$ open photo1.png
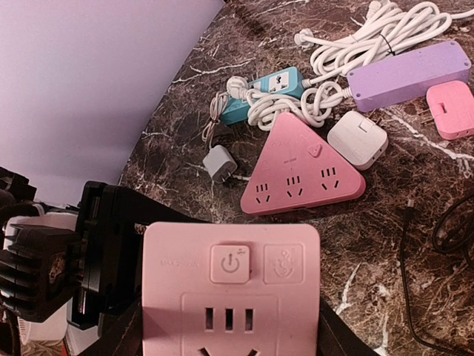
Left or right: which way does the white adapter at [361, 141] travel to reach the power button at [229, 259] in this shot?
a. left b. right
a. left

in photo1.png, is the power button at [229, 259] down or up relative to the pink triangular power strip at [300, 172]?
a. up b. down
b. down

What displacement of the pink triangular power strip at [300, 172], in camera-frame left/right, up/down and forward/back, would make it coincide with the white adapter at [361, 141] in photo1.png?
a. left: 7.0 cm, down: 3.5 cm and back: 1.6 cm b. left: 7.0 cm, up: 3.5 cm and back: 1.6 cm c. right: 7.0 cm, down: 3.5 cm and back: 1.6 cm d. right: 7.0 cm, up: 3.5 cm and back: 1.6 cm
d. right: 7.0 cm, up: 3.5 cm and back: 1.6 cm

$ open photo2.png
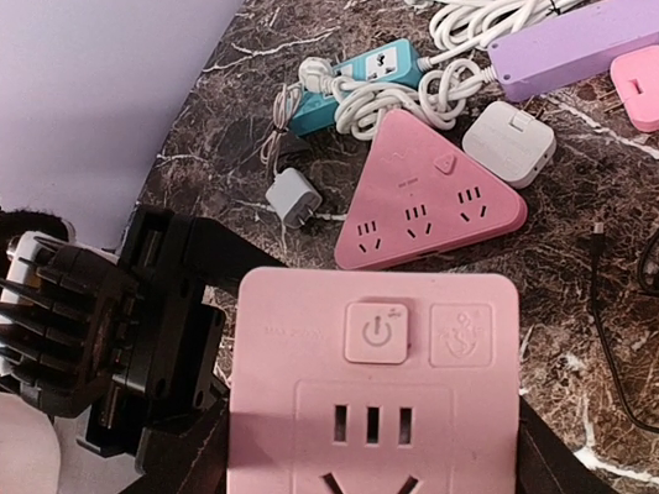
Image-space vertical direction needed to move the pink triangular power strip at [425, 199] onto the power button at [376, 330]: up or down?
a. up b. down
b. down

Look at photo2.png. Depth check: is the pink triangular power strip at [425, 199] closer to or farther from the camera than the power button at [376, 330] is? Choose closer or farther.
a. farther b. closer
a. farther

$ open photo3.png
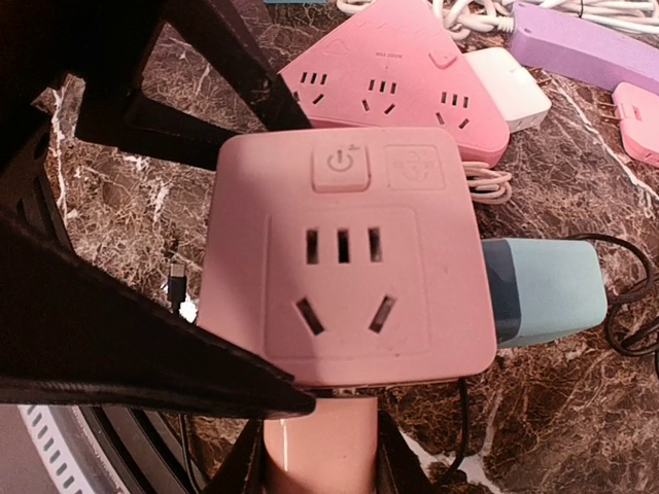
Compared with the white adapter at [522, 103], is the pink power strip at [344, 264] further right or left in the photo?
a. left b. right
a. left

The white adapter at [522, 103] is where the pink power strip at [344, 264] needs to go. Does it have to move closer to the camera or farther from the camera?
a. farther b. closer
a. farther

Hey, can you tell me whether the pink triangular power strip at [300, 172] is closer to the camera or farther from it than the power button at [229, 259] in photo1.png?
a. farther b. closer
a. farther

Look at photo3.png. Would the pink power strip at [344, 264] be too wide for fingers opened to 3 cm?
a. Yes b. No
a. Yes

